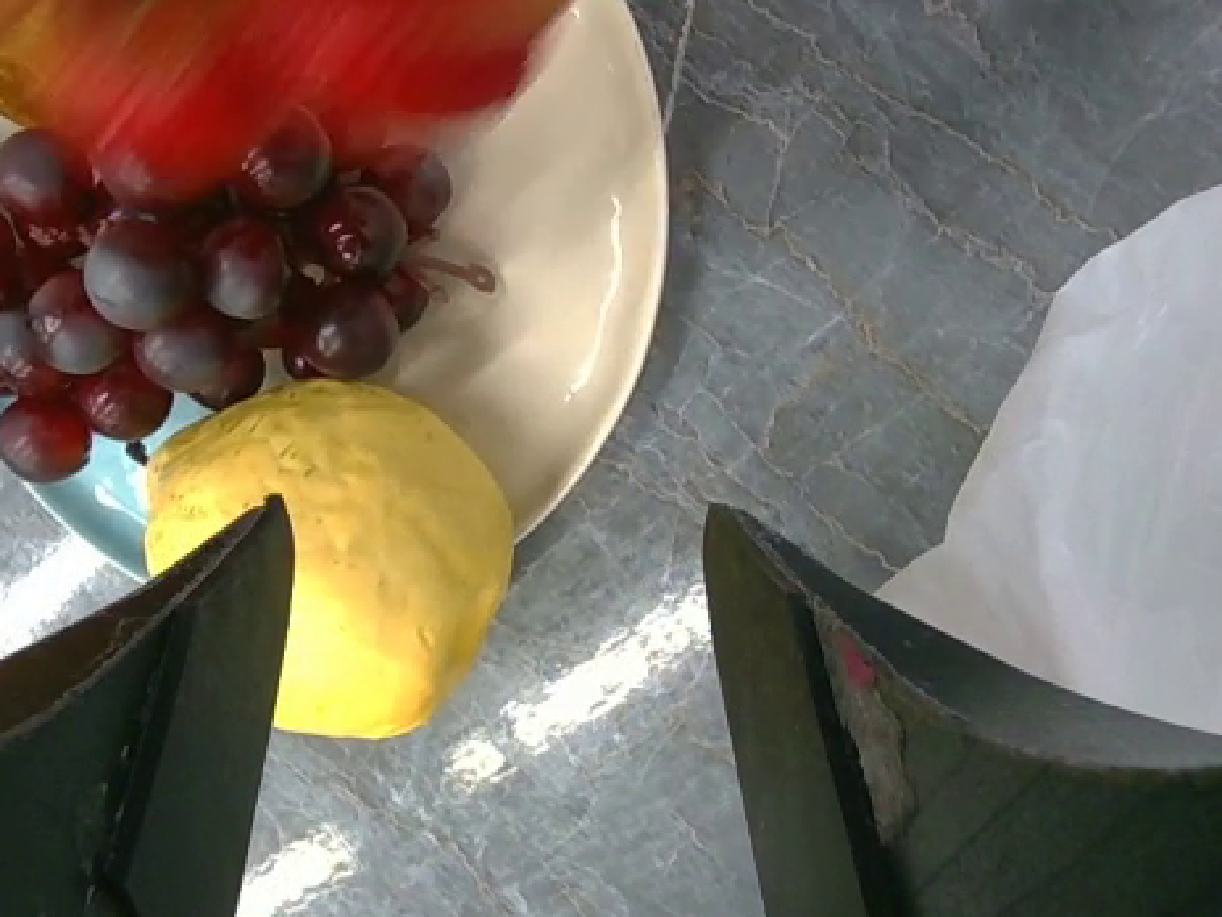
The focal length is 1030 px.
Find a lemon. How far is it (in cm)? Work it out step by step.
Location: (396, 507)
Edges: (229, 408), (455, 686)
Apparent span = √((455 - 229)² + (686 - 408)²) = 358 px
Real span ≈ 7.5 cm
Depth = focal length × real span / apparent span = 1030 × 7.5 / 358 = 21.6 cm
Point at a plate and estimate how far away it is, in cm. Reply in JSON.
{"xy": [530, 367], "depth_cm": 24.6}
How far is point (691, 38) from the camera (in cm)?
23.4
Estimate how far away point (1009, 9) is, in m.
0.214
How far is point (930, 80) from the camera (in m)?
0.221
